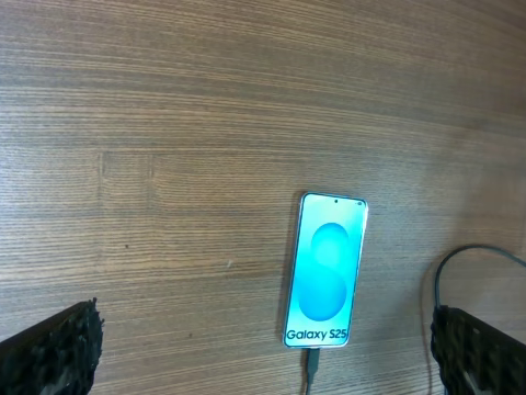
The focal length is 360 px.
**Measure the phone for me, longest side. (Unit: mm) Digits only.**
145

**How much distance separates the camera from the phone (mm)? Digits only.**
335

